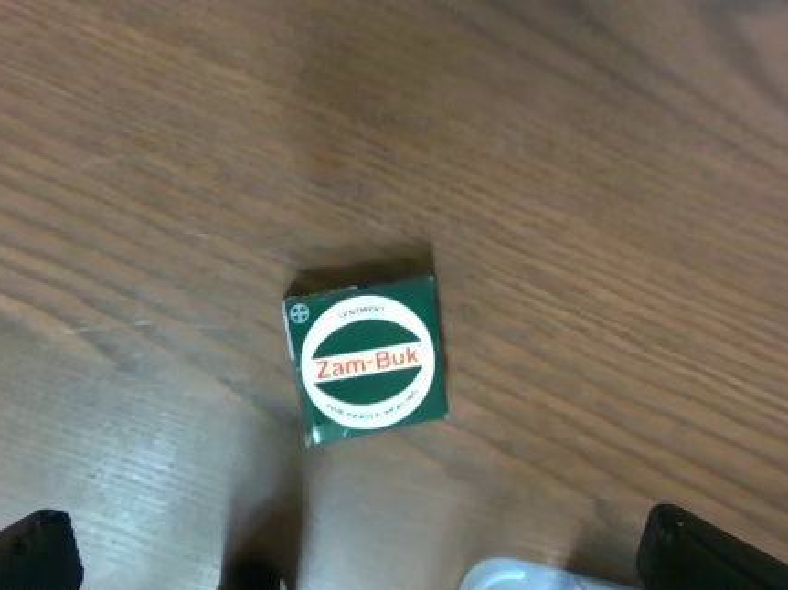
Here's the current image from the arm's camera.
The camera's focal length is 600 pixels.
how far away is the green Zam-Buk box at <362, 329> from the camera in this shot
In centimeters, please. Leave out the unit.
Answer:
24.9
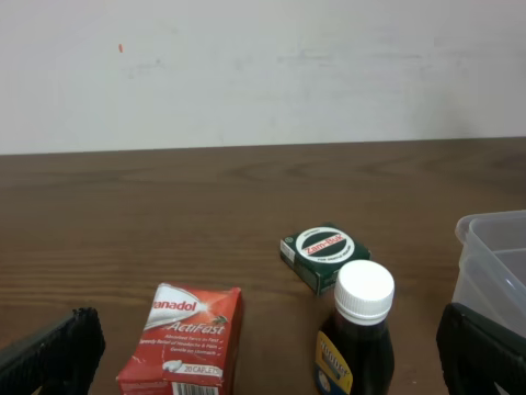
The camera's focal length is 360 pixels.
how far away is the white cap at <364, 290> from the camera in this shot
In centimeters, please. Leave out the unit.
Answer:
18.2
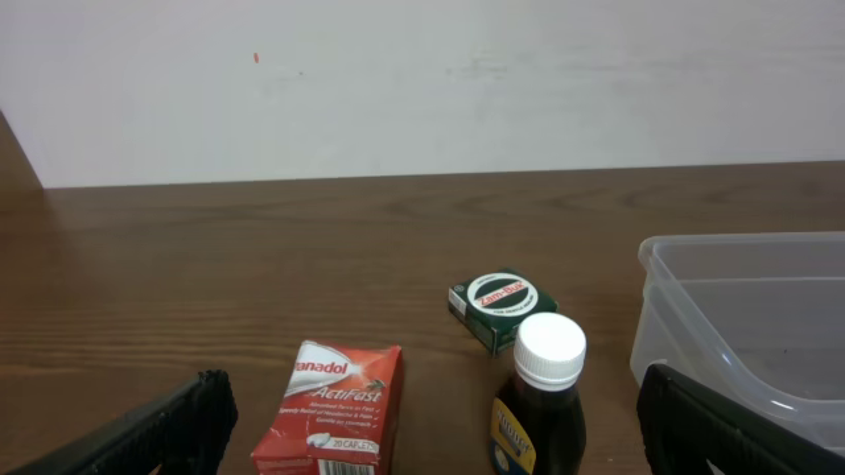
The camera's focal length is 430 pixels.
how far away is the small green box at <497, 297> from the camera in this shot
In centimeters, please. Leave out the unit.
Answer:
34.5
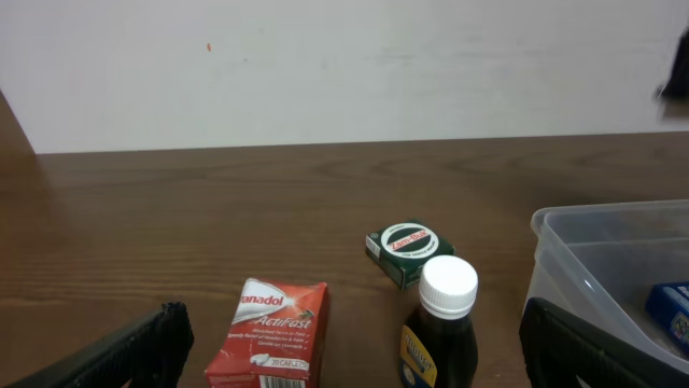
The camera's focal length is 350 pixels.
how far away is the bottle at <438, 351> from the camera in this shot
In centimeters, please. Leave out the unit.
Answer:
19.8
